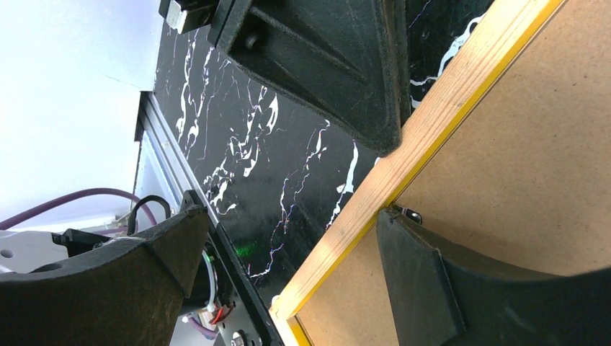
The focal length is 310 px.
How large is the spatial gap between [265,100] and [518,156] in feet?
0.575

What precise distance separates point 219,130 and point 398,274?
0.764 ft

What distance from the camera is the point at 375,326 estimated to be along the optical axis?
0.520ft

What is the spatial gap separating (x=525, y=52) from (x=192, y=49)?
1.052 ft

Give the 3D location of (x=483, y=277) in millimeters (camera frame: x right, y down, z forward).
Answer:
(36, 21, 64)

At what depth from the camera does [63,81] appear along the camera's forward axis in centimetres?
40.0

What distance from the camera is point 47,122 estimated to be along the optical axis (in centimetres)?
42.2

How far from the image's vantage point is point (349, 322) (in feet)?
0.562

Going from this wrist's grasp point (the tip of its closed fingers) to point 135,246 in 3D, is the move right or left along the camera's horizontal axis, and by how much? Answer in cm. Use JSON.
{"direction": "left", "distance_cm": 4.2}

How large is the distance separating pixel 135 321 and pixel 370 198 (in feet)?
0.337

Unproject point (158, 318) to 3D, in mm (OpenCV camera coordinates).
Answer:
(-47, 45, 99)

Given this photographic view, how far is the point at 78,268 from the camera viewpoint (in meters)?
0.072

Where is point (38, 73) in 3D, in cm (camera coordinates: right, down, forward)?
(-33.0, -12.6, 38.1)

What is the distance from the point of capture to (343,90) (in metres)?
0.122

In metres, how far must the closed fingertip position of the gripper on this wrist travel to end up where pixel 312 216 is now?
0.059

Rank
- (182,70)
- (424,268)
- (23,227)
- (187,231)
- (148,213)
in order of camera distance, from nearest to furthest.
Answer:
(424,268)
(187,231)
(182,70)
(148,213)
(23,227)

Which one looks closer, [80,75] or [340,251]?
[340,251]

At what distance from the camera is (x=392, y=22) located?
10.2 cm

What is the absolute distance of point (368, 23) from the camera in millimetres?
103

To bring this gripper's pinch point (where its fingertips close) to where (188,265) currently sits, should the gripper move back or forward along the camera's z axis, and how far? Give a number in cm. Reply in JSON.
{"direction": "back", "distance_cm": 2.6}

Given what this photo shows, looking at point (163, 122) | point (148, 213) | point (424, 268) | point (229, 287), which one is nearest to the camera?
point (424, 268)

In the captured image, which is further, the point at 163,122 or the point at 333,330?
the point at 163,122

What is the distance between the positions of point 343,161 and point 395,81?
0.074 meters

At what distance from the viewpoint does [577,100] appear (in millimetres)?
96

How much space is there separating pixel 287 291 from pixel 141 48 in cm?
39.9

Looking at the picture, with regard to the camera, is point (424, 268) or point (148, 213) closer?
point (424, 268)

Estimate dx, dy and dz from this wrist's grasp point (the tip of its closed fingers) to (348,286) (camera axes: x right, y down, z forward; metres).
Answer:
(0.031, 0.043, 0.021)
